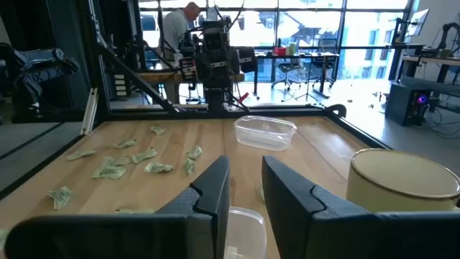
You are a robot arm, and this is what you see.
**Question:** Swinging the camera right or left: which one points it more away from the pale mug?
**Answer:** left

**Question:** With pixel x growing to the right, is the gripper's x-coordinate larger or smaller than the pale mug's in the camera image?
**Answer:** smaller

